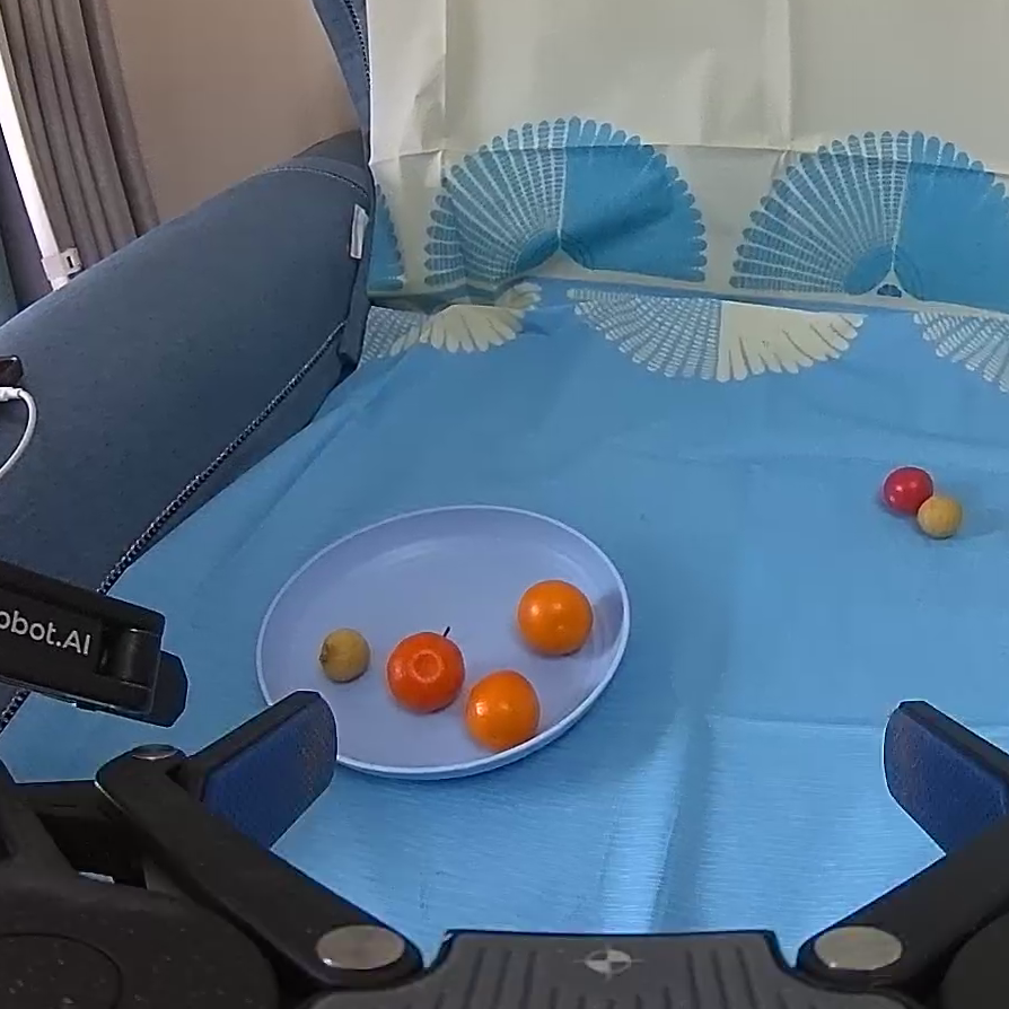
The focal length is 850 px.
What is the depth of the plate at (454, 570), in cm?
43.1
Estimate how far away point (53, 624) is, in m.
0.125
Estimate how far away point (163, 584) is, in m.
0.450
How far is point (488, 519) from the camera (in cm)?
48.5
